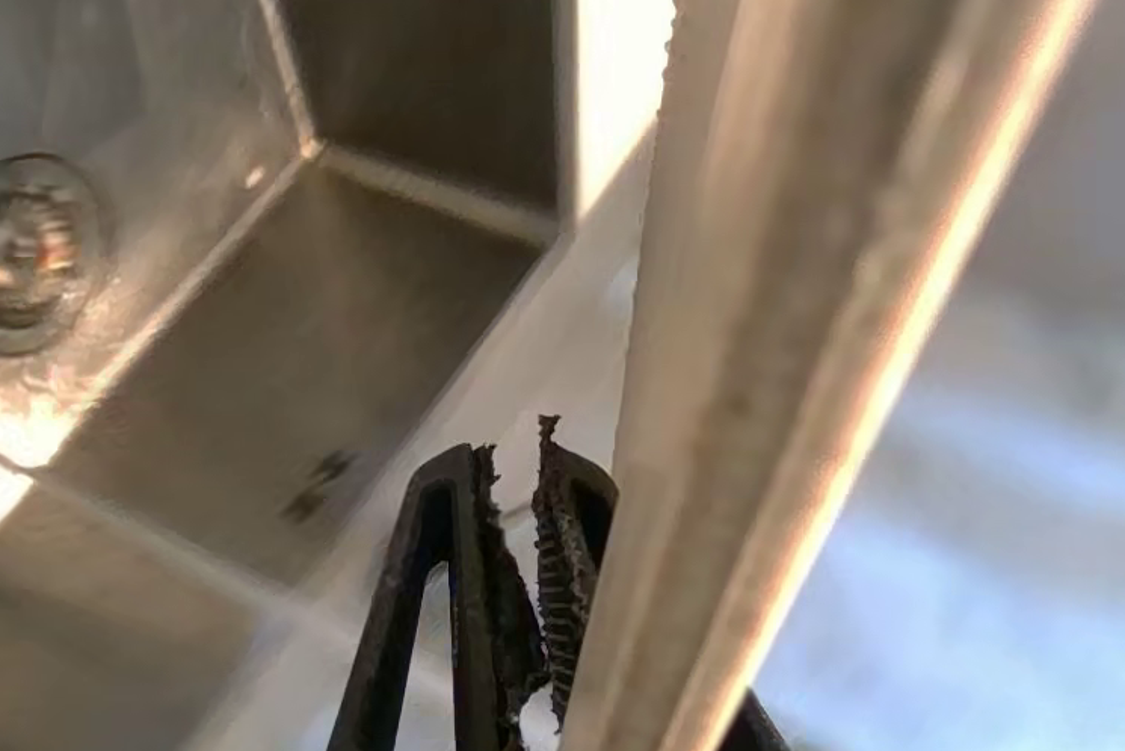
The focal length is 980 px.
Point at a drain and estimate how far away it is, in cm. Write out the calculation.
Position in the image: (27, 263)
Endpoints: (23, 352), (35, 156)
Apparent size = √((35 − 23)² + (352 − 156)²) = 196 px
Actual size ≈ 11.1 cm
Depth = focal length × actual size ÷ apparent size = 980 × 11.1 ÷ 196 = 55.5 cm
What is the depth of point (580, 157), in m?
0.624
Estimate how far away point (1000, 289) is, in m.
0.730
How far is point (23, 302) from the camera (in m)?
0.561
